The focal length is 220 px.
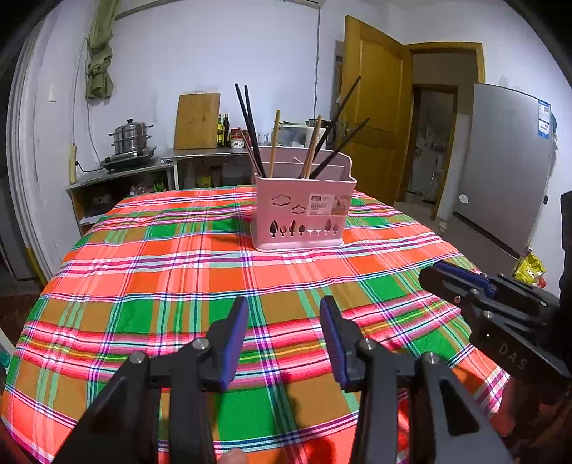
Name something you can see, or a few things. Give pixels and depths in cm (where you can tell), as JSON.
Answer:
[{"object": "cutting board", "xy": [197, 121], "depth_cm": 132.4}, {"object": "metal counter", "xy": [200, 154], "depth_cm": 112.8}, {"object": "wooden door", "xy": [375, 114], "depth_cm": 144.8}, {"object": "plaid tablecloth", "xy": [179, 271], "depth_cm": 25.7}, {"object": "steamer pot", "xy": [131, 139], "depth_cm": 98.6}, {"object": "fridge", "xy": [508, 164]}]

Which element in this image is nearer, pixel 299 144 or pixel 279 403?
pixel 279 403

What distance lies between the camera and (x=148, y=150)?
105.6cm

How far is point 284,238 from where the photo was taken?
324 millimetres

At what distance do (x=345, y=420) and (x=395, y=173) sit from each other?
7.114ft

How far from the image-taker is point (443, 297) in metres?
0.12

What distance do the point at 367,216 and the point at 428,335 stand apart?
12.47 inches

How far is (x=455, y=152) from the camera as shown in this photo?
6.507 feet

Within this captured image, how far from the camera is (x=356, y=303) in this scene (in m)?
0.24

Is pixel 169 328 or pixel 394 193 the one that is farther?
pixel 394 193

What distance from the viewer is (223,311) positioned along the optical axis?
216mm

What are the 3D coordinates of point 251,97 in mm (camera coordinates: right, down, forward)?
(-245, -1138, 1408)

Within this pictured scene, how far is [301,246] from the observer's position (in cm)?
33.4

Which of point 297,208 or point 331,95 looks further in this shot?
point 331,95

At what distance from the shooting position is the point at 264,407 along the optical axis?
0.13m

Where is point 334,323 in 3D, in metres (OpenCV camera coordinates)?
(0.023, 0.035, 0.091)

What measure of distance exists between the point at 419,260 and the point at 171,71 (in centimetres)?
183.4

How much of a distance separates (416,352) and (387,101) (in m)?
1.97
